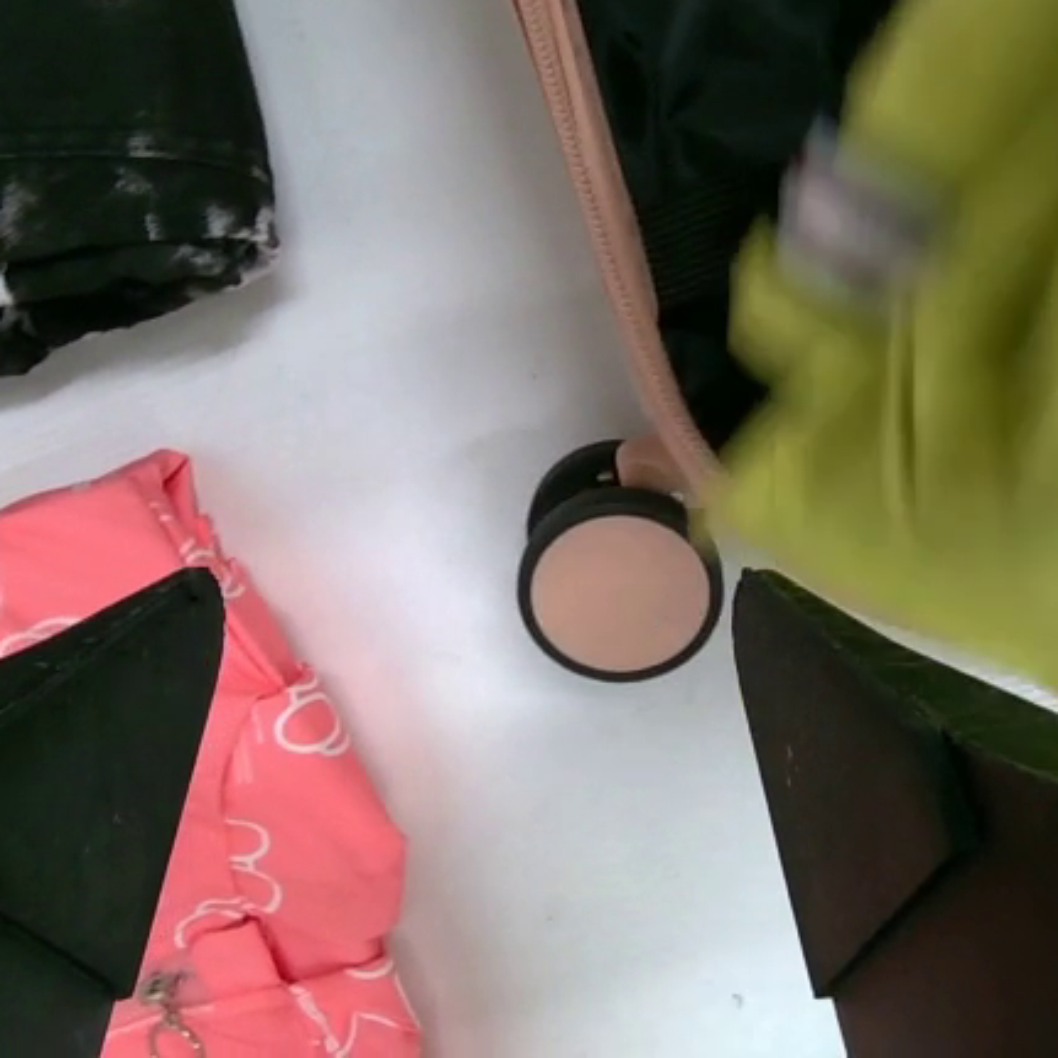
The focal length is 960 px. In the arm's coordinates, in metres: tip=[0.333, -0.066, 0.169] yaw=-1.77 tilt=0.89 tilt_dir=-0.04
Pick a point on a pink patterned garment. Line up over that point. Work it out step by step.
Pink patterned garment: pixel (266, 961)
Going straight down, the gripper lands at: (562, 538)
Offset right in the picture ≈ -0.097 m
Offset up in the picture ≈ -0.135 m
Picture right, in the arm's axes = (cos(yaw), sin(yaw)) = (cos(-1.77), sin(-1.77)) = (-0.198, -0.980)
Picture up, in the arm's axes = (-sin(yaw), cos(yaw)) = (0.980, -0.198)
Move = offset right · picture right + offset up · picture up = -0.097 · (-0.198, -0.980) + (-0.135) · (0.980, -0.198) = (-0.113, 0.122) m
Goal = tip + move = (0.333, -0.066) + (-0.113, 0.122) = (0.220, 0.056) m
Distance to move = √((-0.113)² + 0.122²) = 0.166 m
Lined up before moving (within 0.02 m)? 0.166 ≥ 0.02, so no
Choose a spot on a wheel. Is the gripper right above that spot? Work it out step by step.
Wheel: pixel (619, 592)
Going straight down, the gripper lands at: (562, 538)
Offset right in the picture ≈ 0.014 m
Offset up in the picture ≈ -0.014 m
Picture right, in the arm's axes = (cos(yaw), sin(yaw)) = (cos(-1.77), sin(-1.77)) = (-0.198, -0.980)
Picture up, in the arm's axes = (-sin(yaw), cos(yaw)) = (0.980, -0.198)
Move = offset right · picture right + offset up · picture up = 0.014 · (-0.198, -0.980) + (-0.014) · (0.980, -0.198) = (-0.016, -0.011) m
Goal = tip + move = (0.333, -0.066) + (-0.016, -0.011) = (0.317, -0.077) m
Distance to move = √((-0.016)² + (-0.011)²) = 0.019 m
Lined up (within 0.02 m)? 0.019 < 0.02, so yes
